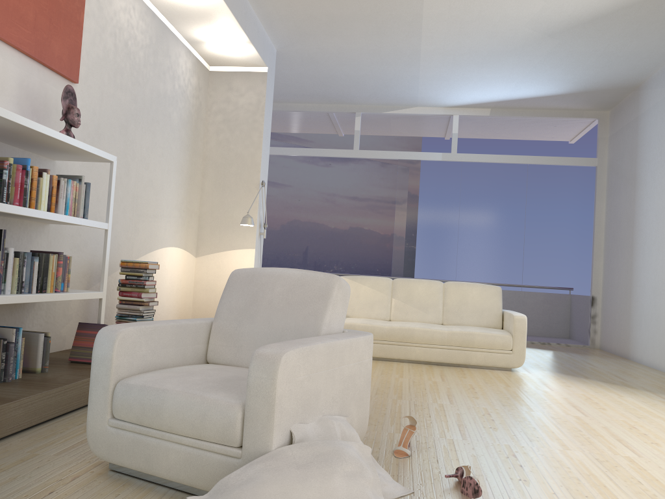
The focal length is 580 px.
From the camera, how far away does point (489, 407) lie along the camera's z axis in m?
3.96

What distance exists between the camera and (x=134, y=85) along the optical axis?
200 inches

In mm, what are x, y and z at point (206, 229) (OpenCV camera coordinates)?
(-1479, -233, 6778)

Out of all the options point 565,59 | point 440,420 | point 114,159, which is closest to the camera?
point 440,420

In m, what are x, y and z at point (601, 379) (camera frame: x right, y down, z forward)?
(2.62, 1.26, 5.60)

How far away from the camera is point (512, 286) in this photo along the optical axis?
8811 millimetres

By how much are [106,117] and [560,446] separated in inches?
159

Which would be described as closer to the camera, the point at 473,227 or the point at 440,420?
the point at 440,420

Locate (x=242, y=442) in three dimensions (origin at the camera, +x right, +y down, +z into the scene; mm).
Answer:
(-318, 682, 2033)

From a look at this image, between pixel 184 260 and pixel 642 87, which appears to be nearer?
pixel 184 260

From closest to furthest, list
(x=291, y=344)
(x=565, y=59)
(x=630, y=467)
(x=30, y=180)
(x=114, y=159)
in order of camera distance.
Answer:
(x=291, y=344)
(x=630, y=467)
(x=30, y=180)
(x=114, y=159)
(x=565, y=59)

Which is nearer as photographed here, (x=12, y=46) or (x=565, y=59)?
(x=12, y=46)

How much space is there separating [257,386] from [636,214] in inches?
273

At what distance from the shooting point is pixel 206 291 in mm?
6738

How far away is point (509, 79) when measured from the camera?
7.65 m

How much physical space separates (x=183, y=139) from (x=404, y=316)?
3.09 meters

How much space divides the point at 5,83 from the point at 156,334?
208cm

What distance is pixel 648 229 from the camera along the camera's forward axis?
7.04 metres

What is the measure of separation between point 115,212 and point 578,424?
3883mm

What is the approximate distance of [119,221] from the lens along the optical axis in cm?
496

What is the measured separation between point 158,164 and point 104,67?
4.03 feet

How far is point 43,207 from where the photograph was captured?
3.30 metres

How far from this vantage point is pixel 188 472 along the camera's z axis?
210 cm
